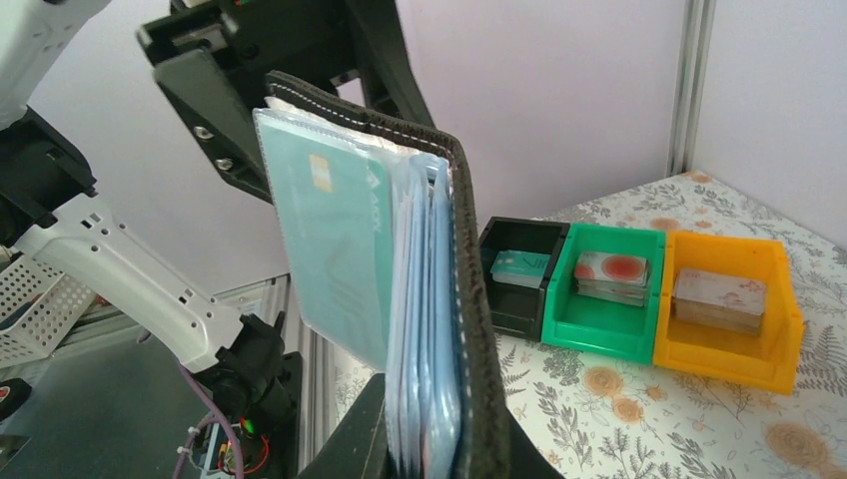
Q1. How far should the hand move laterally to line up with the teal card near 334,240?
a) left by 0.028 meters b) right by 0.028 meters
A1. a) left by 0.028 meters

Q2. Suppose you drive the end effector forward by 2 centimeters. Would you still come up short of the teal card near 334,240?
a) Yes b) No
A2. a) Yes

